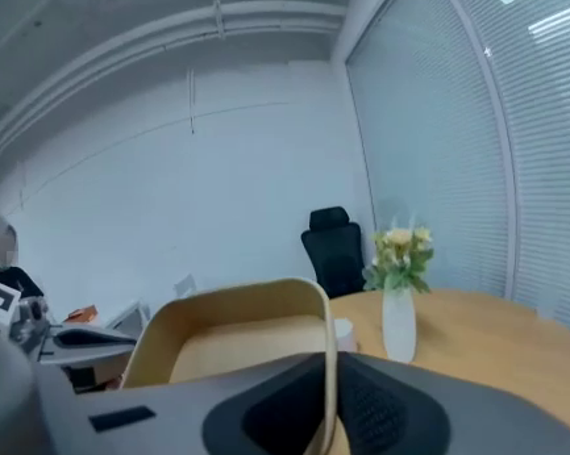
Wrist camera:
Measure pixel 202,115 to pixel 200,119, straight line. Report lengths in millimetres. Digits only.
39

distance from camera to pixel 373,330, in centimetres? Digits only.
51.2

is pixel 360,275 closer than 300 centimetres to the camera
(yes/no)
yes

